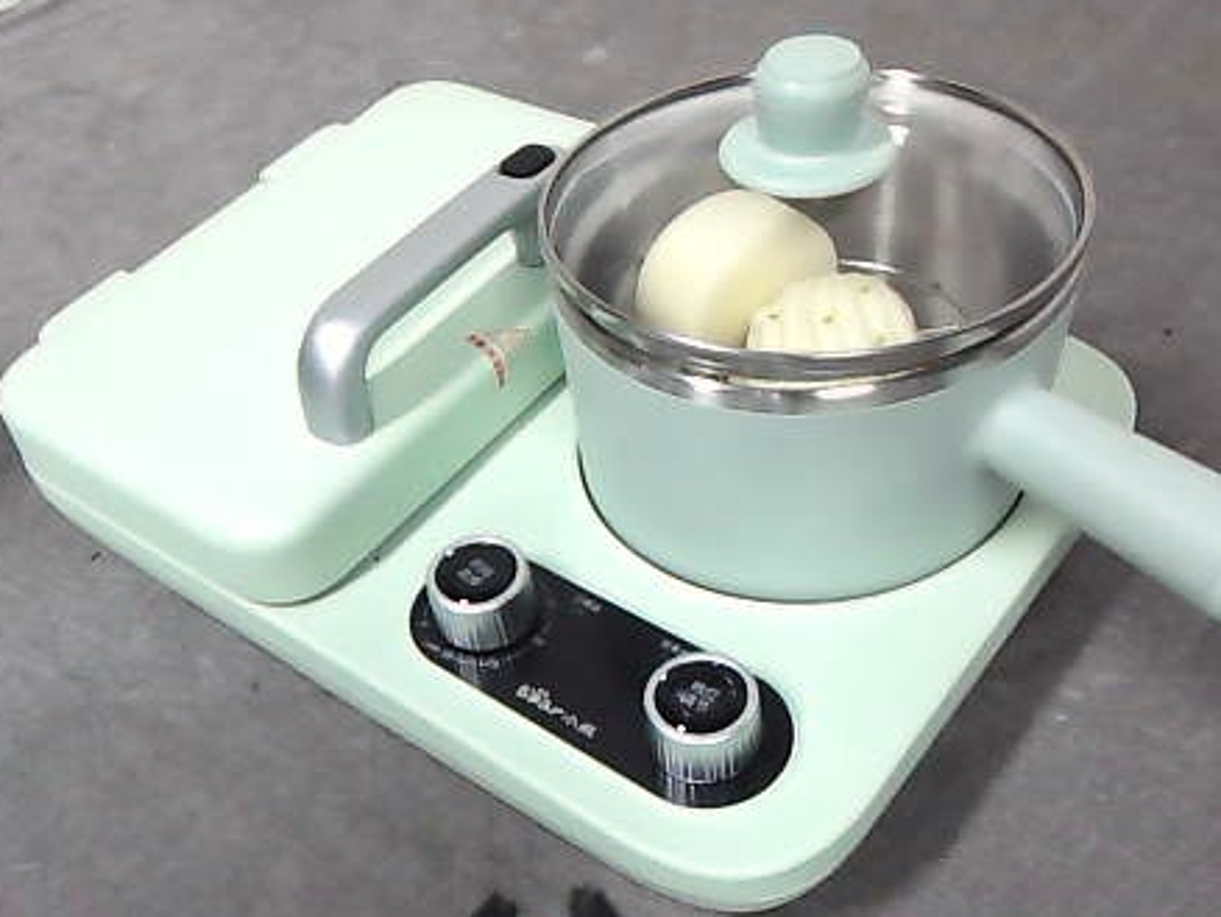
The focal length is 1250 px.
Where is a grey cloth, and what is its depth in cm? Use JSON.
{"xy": [129, 809], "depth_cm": 44.3}
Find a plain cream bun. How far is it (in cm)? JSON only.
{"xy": [731, 257], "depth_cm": 39.0}
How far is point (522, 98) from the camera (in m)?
0.712
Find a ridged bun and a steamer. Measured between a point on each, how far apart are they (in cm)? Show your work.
Ridged bun: at (837, 316), depth: about 37.0 cm
Steamer: at (809, 444), depth: about 33.9 cm
Gap in the image plane: about 4.5 cm
Depth gap = 37.0 - 33.9 = 3.1 cm
Straight-line distance = sqrt(gap in the image plane^2 + depth gap^2) = sqrt(4.5^2 + 3.1^2) = 5.5 cm
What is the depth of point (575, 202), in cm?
38.5
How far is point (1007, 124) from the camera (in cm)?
38.5
